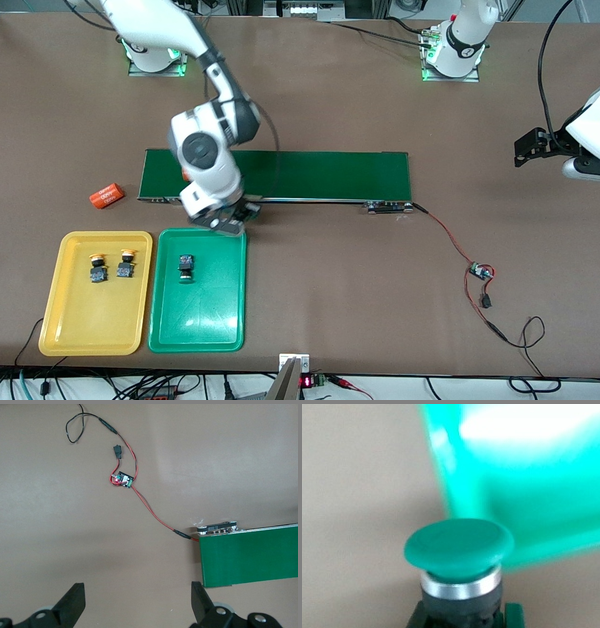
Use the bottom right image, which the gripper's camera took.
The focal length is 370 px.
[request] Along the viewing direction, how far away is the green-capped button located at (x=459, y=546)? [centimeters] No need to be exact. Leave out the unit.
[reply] 14
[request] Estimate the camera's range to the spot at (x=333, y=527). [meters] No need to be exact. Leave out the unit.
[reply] 0.28
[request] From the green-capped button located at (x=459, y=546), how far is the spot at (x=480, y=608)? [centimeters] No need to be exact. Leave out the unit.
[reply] 2
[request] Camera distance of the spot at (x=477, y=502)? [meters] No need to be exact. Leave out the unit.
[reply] 0.26
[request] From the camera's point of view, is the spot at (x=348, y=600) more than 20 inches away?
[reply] no
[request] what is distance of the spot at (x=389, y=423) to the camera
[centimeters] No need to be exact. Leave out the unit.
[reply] 27
